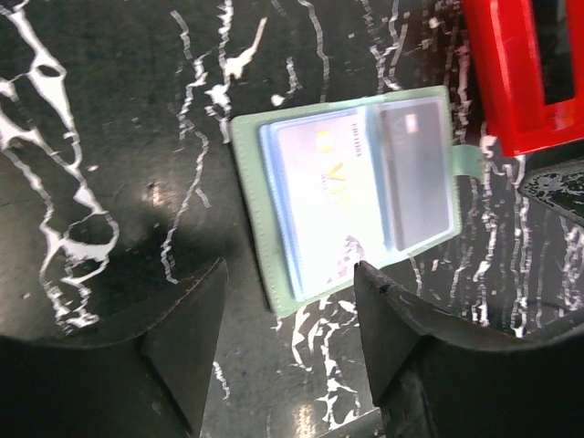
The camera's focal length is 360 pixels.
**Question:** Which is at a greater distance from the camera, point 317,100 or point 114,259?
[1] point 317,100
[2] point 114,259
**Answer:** [1]

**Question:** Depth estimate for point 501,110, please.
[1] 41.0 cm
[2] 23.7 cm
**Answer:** [2]

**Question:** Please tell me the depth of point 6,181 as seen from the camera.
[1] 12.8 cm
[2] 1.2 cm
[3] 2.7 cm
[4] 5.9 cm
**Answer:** [1]

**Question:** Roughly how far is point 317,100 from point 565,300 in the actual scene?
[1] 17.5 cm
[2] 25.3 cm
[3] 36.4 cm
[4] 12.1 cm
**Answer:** [3]

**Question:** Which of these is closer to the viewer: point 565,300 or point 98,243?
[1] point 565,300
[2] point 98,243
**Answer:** [2]

